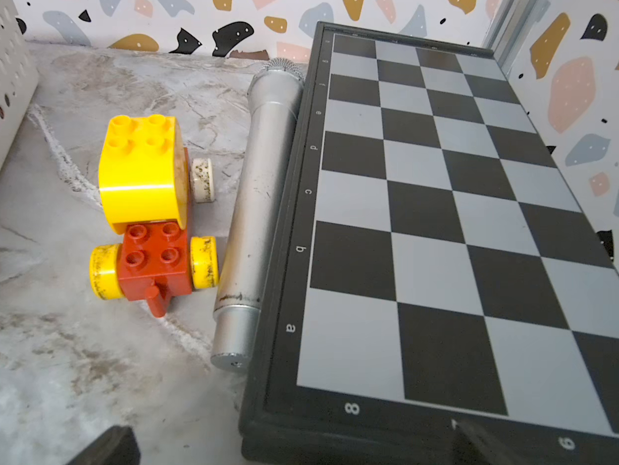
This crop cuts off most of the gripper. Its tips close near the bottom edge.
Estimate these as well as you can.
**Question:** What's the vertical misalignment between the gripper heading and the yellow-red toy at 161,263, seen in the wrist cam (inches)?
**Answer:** Up: 0.4 in.

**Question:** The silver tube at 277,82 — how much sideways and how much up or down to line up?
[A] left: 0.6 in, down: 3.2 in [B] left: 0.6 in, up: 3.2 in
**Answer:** [B]

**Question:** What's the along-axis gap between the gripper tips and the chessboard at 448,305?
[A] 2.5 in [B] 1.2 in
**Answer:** [A]

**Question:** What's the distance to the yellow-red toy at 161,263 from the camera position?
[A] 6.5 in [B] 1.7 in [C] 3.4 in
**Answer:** [A]

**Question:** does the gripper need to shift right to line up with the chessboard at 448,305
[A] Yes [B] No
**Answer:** [A]

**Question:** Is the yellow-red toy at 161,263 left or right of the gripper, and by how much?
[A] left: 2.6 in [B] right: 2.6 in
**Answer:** [A]

